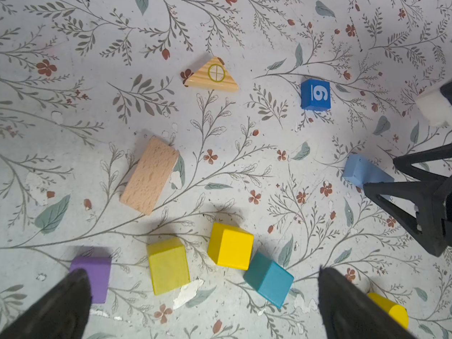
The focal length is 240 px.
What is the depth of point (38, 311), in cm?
7.1
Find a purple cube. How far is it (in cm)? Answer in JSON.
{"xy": [96, 265], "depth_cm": 19.6}
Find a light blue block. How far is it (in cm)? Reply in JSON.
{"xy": [266, 277], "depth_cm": 22.1}
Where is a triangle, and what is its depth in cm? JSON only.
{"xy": [211, 77], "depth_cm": 24.4}
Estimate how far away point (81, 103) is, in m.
0.221
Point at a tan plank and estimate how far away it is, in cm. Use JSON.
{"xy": [153, 167], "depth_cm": 21.9}
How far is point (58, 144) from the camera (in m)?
0.211
